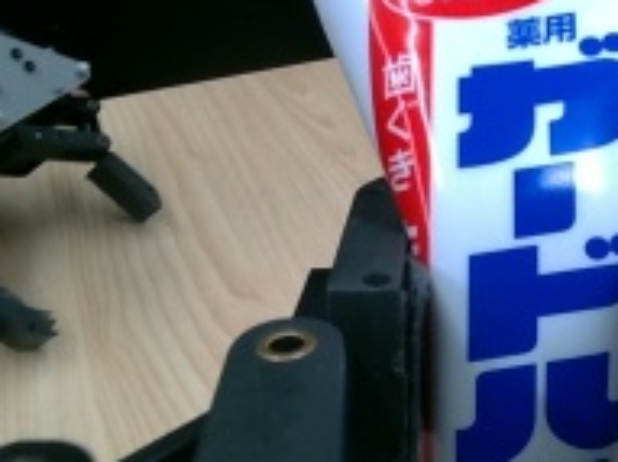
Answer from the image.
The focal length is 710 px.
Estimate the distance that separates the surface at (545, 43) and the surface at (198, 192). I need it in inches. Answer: 15 inches
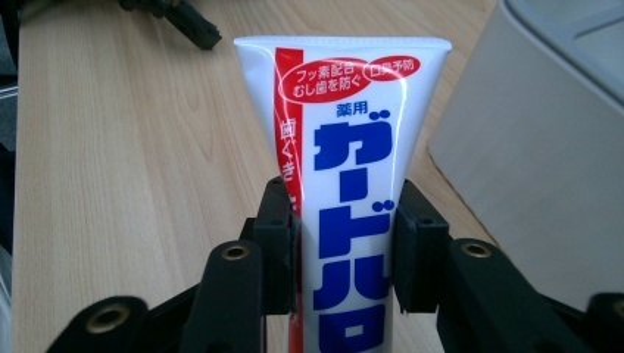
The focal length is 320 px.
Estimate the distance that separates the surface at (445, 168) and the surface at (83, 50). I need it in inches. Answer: 12 inches
